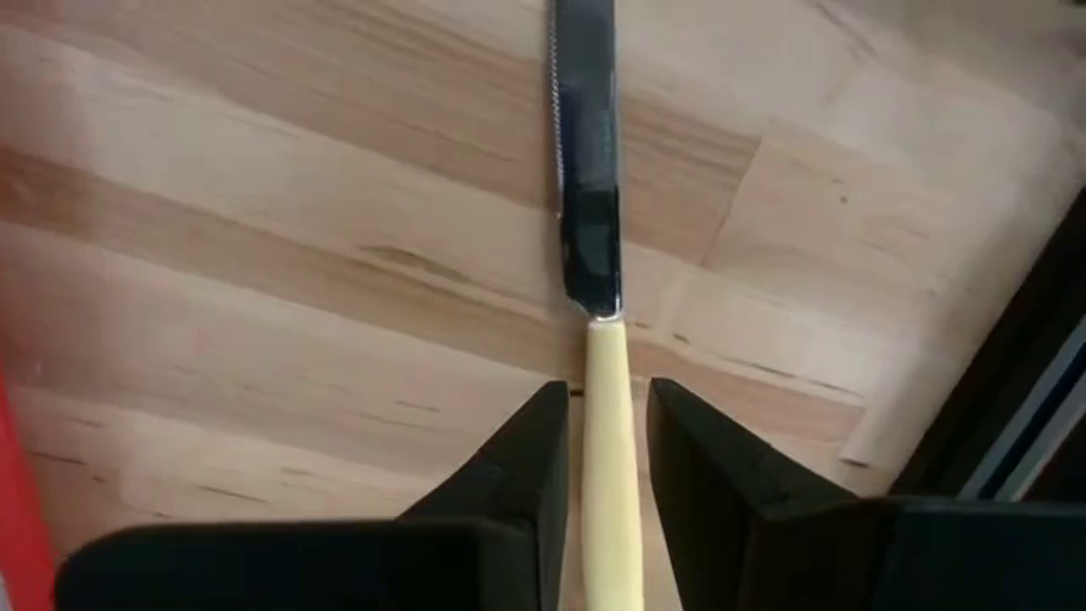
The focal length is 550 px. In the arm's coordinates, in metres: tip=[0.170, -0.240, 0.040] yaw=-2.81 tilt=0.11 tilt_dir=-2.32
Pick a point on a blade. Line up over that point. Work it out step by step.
Blade: pixel (586, 124)
Going straight down, the gripper lands at: (574, 318)
Offset right in the image ≈ 0.002 m
Offset up in the image ≈ 0.053 m
Image right, in the arm's axes = (cos(yaw), sin(yaw)) = (cos(-2.81), sin(-2.81)) = (-0.946, -0.326)
Image up, in the arm's axes = (-sin(yaw), cos(yaw)) = (0.326, -0.946)
Move = offset right * image right + offset up * image up = 0.002 * (-0.946, -0.326) + 0.053 * (0.326, -0.946) = (0.015, -0.051) m
New position = tip + move = (0.170, -0.240) + (0.015, -0.051) = (0.185, -0.291) m
Length of the move = sqrt(0.015^2 + (-0.051)^2) = 0.053 m
Already lined up (within 0.02 m)? 0.053 >= 0.02, so no
